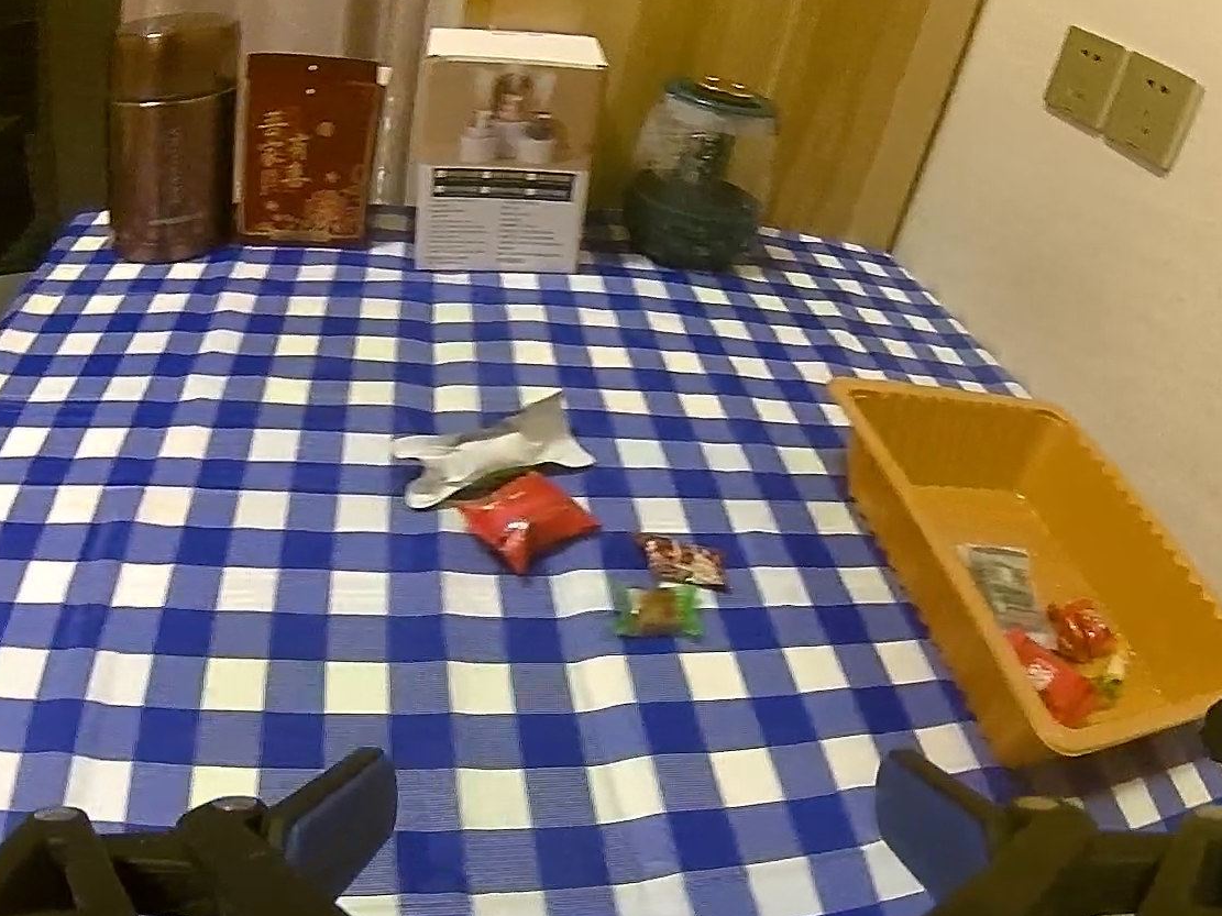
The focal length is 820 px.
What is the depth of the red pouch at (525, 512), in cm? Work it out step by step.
Physical size ≈ 4.0 cm
Endpoints: (507, 484), (549, 550)
Size in pixels = sqrt((549 - 507)^2 + (550 - 484)^2) = 78 px
Depth = focal length * physical size / size in pixels = 820 * 4.0 / 78 = 42.1 cm
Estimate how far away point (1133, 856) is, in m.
0.079
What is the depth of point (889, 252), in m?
0.871
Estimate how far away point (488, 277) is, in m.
0.623
